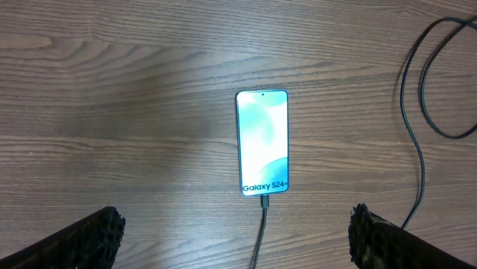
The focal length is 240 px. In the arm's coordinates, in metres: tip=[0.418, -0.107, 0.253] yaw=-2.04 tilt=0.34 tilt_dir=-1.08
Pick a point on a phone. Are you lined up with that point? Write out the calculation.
Phone: pixel (262, 104)
Where the gripper would land: (202, 125)
Error right in the picture ≈ 0.085 m
Error up in the picture ≈ 0.030 m
Picture right, in the arm's axes = (cos(yaw), sin(yaw)) = (cos(-2.04), sin(-2.04)) = (-0.452, -0.892)
Picture up, in the arm's axes = (-sin(yaw), cos(yaw)) = (0.892, -0.452)
Move = error right × picture right + error up × picture up = 0.085 × (-0.452, -0.892) + 0.030 × (0.892, -0.452) = (-0.012, -0.089) m
New position = tip + move = (0.418, -0.107) + (-0.012, -0.089) = (0.406, -0.196) m
Length of the move = √((-0.012)² + (-0.089)²) = 0.090 m
Lined up (within 0.02 m)? 0.090 ≥ 0.02, so no
